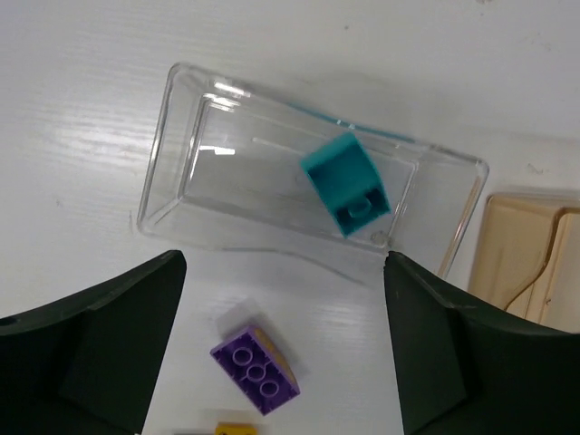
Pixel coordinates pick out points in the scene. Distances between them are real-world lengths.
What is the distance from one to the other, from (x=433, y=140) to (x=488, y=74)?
54 mm

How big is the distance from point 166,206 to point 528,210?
22.7 cm

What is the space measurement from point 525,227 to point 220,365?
215 mm

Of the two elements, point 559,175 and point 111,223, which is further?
point 559,175

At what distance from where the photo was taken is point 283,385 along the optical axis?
247mm

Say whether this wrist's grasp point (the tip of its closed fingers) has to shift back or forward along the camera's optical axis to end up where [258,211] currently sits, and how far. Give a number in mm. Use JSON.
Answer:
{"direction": "forward", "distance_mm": 86}

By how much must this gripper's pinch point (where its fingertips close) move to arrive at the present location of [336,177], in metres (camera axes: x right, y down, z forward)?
(0.031, -0.040, 0.043)

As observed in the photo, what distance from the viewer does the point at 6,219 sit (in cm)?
22.2

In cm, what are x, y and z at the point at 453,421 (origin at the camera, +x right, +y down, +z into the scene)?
(3.8, 4.7, 8.3)

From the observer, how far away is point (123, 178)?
22.3cm

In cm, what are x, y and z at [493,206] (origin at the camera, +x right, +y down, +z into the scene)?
(14.4, -1.0, 25.0)

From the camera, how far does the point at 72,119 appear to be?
0.212m

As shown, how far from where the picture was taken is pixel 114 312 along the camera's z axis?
9.2 cm

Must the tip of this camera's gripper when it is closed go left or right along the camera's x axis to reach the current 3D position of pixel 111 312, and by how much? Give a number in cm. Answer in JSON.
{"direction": "left", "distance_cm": 4.0}

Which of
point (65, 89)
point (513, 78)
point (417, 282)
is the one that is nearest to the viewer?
point (417, 282)

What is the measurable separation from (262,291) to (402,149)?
0.444 feet

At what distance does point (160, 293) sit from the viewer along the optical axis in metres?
0.123

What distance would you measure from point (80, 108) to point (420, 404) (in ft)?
0.756

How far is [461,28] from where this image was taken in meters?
0.221

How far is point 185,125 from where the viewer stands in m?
0.218

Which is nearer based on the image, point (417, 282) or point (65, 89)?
point (417, 282)

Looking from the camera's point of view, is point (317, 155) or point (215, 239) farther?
point (215, 239)

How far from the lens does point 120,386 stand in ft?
0.314

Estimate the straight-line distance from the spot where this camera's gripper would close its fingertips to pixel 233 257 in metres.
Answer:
0.098

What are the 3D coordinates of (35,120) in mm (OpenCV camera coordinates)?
(-152, -60, 210)

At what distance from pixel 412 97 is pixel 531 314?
0.630 ft

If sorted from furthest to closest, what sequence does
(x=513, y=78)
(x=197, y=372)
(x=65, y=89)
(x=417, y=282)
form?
(x=197, y=372) → (x=513, y=78) → (x=65, y=89) → (x=417, y=282)
